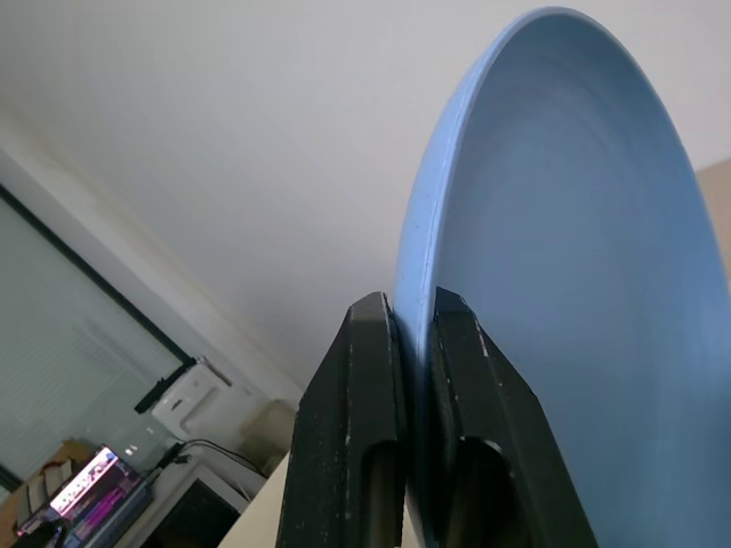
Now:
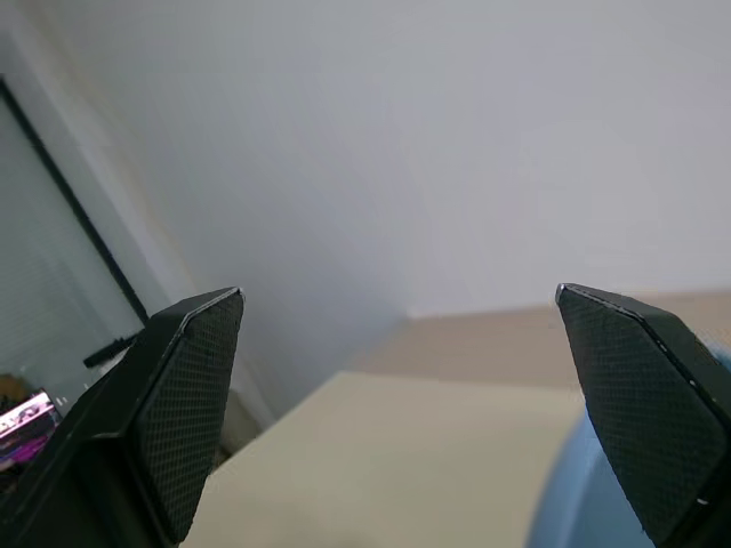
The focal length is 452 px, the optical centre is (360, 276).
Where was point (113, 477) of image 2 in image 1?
on the gripper
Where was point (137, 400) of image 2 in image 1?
on the gripper
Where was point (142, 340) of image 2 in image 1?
on the gripper
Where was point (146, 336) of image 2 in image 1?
on the gripper
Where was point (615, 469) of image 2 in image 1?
on the gripper
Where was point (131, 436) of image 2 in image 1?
on the gripper
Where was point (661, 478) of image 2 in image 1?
on the gripper
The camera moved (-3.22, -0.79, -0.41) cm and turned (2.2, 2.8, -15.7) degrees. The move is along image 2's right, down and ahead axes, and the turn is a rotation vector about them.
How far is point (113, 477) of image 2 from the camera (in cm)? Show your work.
Match in image 1: it moves with the camera, so can't triangulate
Depth by eye ≈ 5.7 cm
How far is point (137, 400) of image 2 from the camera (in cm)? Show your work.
Match in image 1: it moves with the camera, so can't triangulate
Depth by eye ≈ 5.9 cm
